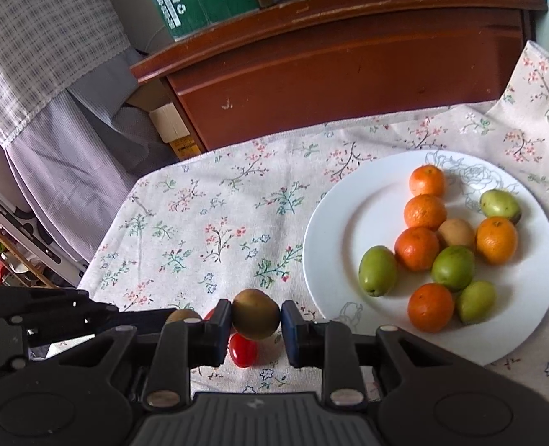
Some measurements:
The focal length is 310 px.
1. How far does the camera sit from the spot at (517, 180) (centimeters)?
21.4 cm
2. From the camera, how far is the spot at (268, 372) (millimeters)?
196 mm
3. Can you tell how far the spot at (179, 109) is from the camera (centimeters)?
37.9 cm
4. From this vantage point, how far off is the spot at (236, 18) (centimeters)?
26.3 cm
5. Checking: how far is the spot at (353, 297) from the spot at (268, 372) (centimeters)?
7.7 cm
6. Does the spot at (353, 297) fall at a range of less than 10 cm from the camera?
nope
